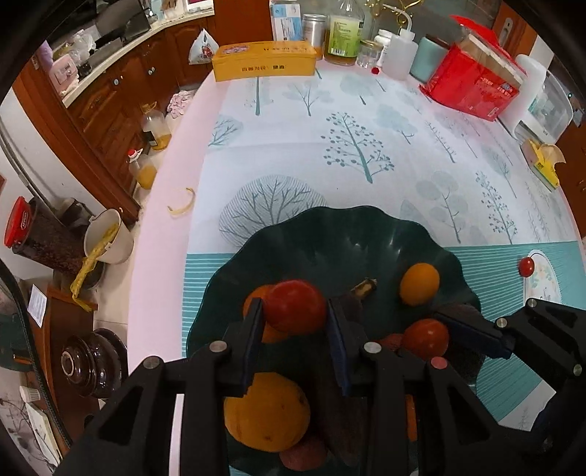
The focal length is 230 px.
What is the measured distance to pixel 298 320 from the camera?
0.323 feet

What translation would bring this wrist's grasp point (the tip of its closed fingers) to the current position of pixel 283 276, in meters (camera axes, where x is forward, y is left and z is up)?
(0.034, 0.006, 0.014)

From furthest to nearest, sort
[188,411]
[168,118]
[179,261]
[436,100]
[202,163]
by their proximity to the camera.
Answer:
[168,118], [436,100], [202,163], [179,261], [188,411]

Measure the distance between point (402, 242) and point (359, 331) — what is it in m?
0.11

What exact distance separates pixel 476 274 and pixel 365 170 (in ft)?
0.56

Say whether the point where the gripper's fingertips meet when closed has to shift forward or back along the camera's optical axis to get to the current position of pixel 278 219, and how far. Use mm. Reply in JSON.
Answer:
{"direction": "forward", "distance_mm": 67}

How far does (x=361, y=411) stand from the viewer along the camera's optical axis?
0.11m

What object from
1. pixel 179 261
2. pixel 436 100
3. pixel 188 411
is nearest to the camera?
pixel 188 411

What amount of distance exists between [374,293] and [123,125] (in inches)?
54.23

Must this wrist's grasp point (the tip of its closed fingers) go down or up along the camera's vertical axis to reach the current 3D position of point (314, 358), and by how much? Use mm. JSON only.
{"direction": "down", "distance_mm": 31}

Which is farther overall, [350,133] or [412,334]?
[350,133]

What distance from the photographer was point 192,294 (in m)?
0.17

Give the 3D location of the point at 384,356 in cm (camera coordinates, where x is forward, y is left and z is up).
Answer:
(7.0, -3.3, -3.9)

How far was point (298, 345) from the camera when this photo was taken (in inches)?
5.18

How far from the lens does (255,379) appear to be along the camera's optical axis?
114mm

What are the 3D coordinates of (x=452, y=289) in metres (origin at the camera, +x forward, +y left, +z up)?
(0.158, -0.140, -0.035)

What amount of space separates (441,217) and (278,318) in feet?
0.70

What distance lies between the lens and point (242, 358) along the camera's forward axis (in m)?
0.07

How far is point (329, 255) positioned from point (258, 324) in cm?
9.4

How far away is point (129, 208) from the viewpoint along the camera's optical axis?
92.0 cm

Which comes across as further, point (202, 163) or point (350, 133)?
point (350, 133)

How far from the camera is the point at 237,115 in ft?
0.84

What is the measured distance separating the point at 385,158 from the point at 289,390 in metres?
0.25

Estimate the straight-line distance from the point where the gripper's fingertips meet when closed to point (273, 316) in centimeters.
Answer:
3.2

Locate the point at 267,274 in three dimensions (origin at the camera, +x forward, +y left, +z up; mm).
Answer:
(161, 17, -18)

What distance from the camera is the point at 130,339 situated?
0.15 m

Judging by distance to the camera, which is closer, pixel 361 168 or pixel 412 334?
pixel 412 334
